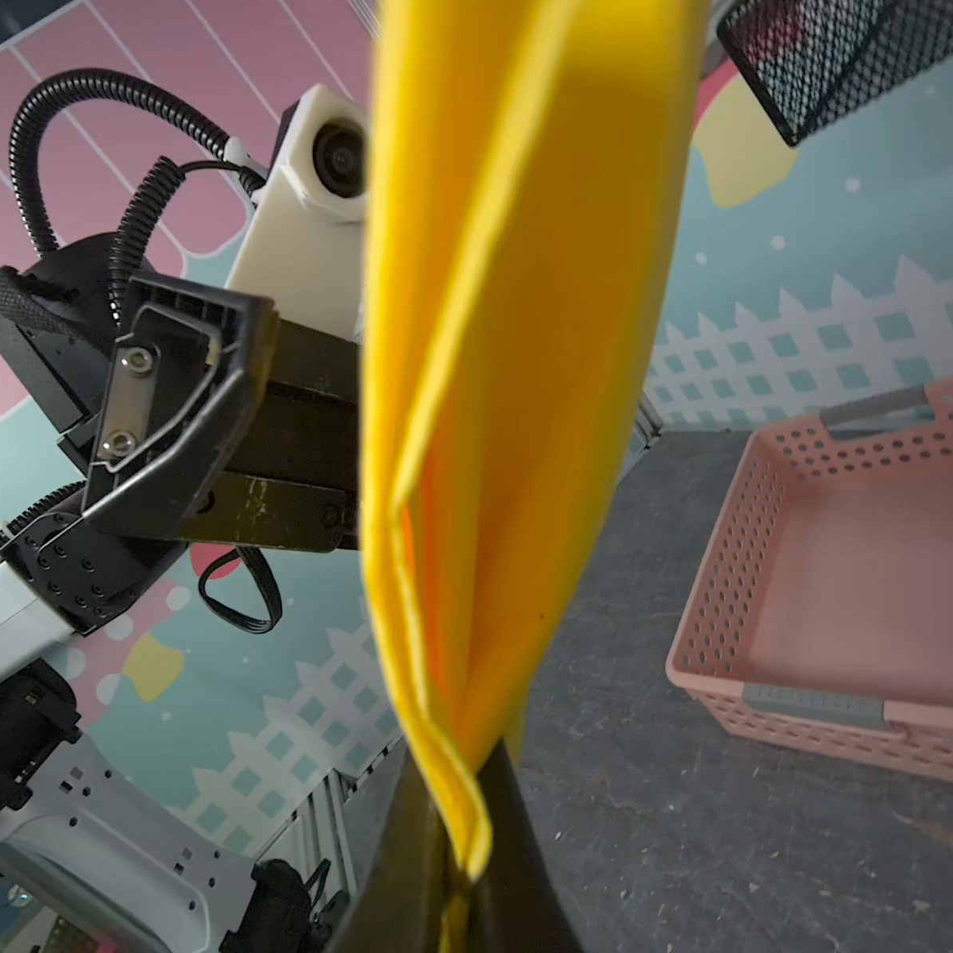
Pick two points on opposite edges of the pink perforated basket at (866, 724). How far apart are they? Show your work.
Physical size ≈ 29.2 cm
Edge pixels: (847, 404), (874, 763)
Apparent size = sqrt((874 - 847)^2 + (763 - 404)^2) = 360 px
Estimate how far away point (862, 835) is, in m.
0.333
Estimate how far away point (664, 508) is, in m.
0.721
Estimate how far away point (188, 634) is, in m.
0.714
